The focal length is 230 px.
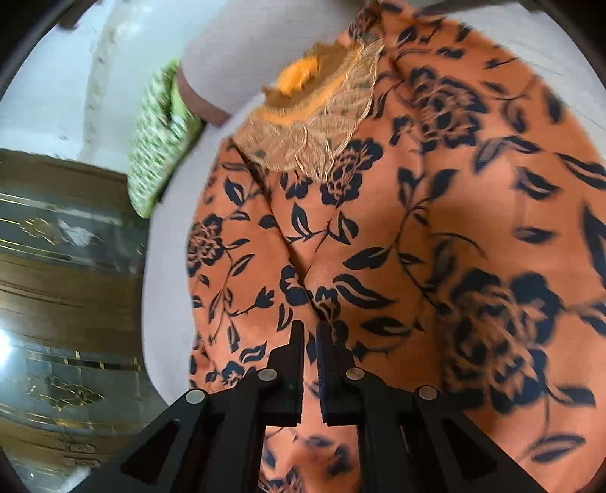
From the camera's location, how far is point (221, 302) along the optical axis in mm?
219

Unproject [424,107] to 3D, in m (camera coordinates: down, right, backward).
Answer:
(-0.108, 0.080, -0.115)

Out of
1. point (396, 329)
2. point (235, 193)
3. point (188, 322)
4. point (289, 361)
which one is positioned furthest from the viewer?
point (188, 322)

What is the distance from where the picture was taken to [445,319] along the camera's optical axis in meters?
0.104

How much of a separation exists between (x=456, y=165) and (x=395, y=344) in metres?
0.106

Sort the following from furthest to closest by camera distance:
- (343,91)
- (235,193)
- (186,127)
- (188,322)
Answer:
(186,127)
(188,322)
(235,193)
(343,91)

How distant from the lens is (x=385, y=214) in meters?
0.136

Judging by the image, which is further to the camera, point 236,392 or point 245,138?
point 245,138

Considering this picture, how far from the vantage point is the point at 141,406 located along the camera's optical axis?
874mm

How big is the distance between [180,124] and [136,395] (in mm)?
1290

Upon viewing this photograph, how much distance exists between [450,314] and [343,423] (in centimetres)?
7.7

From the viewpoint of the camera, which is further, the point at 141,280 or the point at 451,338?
the point at 141,280

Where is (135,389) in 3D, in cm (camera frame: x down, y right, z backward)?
(66.1, -91.9, -87.8)

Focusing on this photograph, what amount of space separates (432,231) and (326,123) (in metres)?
0.147

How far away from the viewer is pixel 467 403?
0.078 metres

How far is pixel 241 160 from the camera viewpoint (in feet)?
0.823

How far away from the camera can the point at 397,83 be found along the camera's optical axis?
133 millimetres

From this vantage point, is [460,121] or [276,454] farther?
[276,454]

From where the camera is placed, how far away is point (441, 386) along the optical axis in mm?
97

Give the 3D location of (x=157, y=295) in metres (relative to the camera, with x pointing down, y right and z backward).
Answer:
(0.079, -0.409, -0.550)

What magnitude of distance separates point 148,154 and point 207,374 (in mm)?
595

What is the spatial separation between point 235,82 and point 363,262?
1.531ft

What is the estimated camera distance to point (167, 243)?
52.6cm
